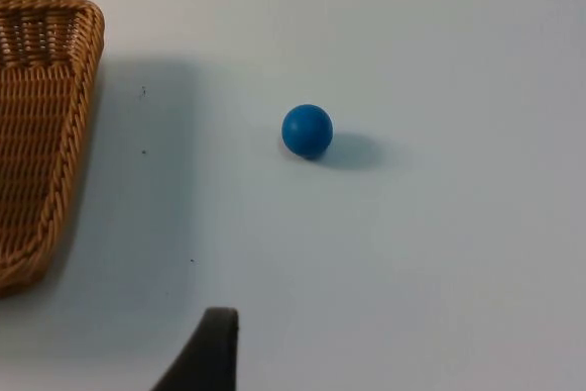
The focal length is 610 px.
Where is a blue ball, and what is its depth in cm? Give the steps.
Pixel: (306, 129)
Edges: (283, 118), (330, 142)
Size in pixels = sqrt((330 - 283)^2 + (142 - 118)^2) = 53 px
Physical size ≈ 4.3 cm
Depth = focal length * physical size / size in pixels = 610 * 4.3 / 53 = 49.5 cm
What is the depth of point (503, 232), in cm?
47.0
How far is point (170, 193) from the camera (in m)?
0.497
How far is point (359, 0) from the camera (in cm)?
67.3
